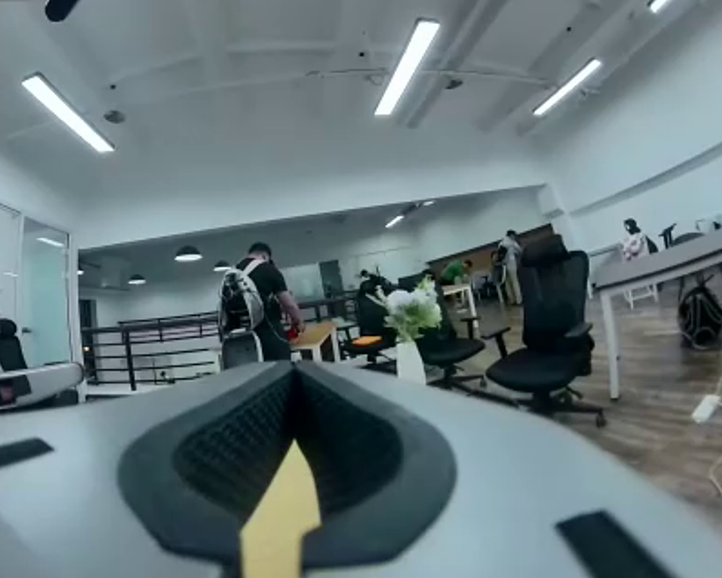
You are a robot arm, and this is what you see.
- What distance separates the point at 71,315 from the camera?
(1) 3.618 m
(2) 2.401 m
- 2
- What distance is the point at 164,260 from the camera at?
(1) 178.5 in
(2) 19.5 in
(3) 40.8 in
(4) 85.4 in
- 1
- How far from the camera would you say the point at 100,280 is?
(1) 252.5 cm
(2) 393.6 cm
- 2
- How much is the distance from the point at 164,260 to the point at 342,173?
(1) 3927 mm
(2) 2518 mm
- 1
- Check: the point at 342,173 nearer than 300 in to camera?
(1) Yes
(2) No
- 1
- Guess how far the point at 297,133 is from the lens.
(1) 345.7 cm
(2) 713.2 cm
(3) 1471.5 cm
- 1
